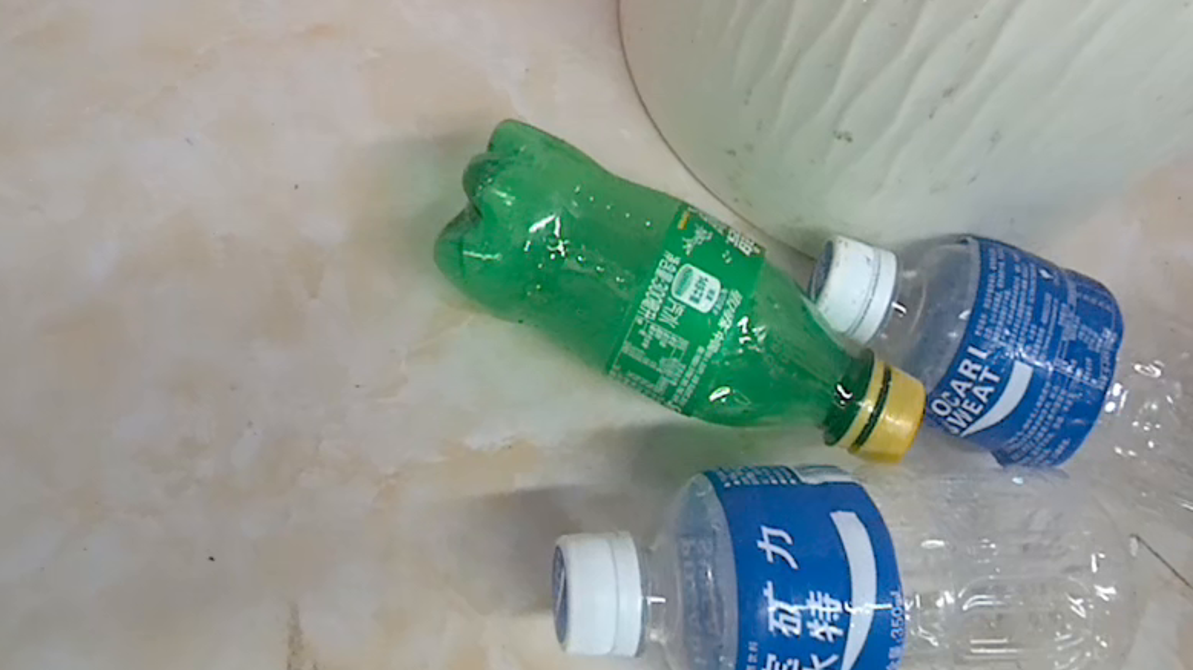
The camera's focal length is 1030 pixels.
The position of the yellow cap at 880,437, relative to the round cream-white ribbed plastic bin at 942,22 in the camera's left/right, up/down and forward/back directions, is 0.2 cm to the left, 11.5 cm down and 4.0 cm forward.
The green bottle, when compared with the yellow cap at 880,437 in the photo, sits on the left.
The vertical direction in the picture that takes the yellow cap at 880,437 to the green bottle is up.
